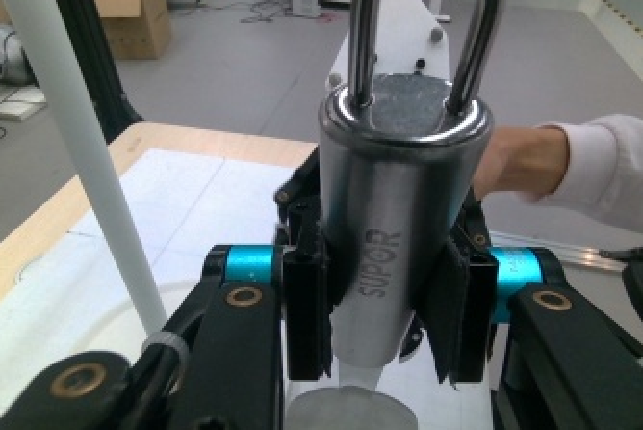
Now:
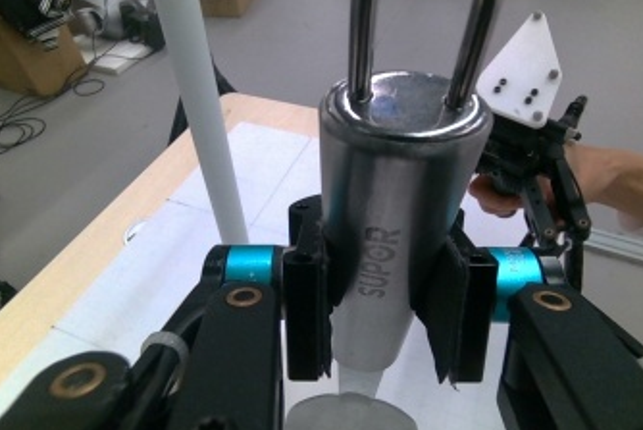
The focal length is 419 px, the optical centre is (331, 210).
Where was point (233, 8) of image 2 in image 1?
[149, 50]
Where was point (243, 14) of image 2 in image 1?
[160, 56]
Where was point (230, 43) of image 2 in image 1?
[146, 84]
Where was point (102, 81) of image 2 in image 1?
[4, 129]
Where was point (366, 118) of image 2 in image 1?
moved
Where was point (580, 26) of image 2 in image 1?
hidden
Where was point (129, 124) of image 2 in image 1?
[37, 171]
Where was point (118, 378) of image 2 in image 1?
on the gripper
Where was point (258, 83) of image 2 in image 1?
[179, 122]
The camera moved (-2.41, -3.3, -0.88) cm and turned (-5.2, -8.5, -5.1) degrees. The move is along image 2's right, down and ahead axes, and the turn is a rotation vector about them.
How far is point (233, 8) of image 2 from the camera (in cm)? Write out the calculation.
In image 1: (149, 50)
Lens distortion: small
With the camera's turn undone = (149, 50) rotated by (5.2, 8.5, 5.1) degrees = (229, 1)
Disparity in y = 1 - 8 = -7 px, too small to triangulate
Depth ≈ 228.2 cm
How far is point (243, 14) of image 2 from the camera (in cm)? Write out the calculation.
In image 1: (160, 56)
Lens distortion: small
With the camera's turn undone = (160, 56) rotated by (5.2, 8.5, 5.1) degrees = (239, 8)
Disparity in y = 8 - 14 = -6 px, too small to triangulate
Depth ≈ 233.2 cm
